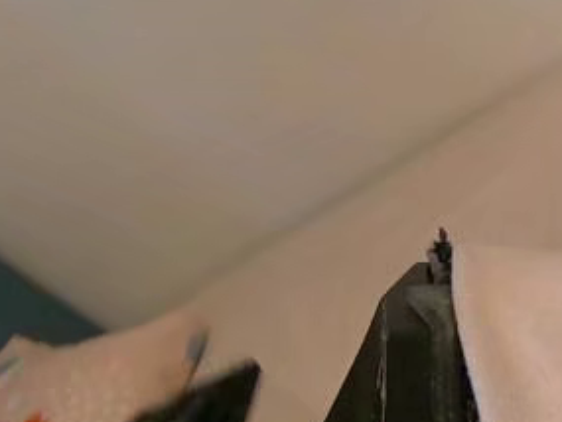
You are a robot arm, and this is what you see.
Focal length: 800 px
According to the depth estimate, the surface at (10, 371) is 130 centimeters from the camera.
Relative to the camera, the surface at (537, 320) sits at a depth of 8 centimeters.
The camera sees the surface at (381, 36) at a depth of 90 centimeters.
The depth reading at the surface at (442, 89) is 92 centimeters.
